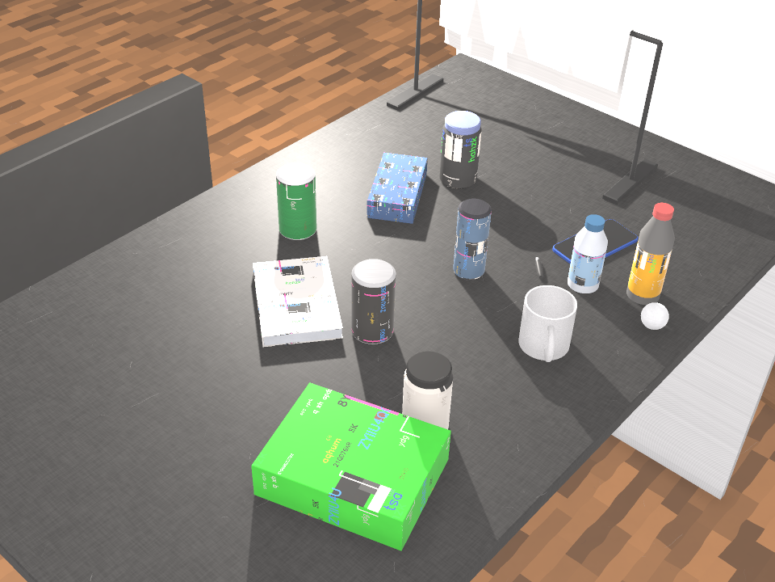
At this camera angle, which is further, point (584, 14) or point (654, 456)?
point (654, 456)

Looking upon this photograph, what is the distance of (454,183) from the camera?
6.166 ft

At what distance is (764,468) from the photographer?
251.2 centimetres

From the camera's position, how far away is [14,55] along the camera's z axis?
403.9 cm

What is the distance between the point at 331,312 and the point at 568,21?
0.699 meters

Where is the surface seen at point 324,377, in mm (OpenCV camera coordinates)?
(-93, 128, 1512)

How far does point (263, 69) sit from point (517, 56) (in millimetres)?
2222

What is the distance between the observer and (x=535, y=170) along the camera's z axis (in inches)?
76.63

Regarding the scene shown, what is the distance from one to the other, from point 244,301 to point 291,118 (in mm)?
2187

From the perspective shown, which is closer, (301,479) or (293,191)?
(301,479)

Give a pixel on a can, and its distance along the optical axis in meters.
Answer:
(296, 200), 1.705 meters

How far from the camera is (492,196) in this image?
1.877 m

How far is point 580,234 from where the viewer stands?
5.336 ft

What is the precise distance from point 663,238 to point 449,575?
0.640 metres

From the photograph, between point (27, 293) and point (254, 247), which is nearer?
point (27, 293)

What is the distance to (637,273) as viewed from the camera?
5.339 ft

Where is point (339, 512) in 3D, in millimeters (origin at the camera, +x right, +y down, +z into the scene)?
(-61, 280, 1286)

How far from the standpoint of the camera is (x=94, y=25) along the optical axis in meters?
4.254

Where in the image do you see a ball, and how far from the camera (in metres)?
(655, 316), 1.581 metres
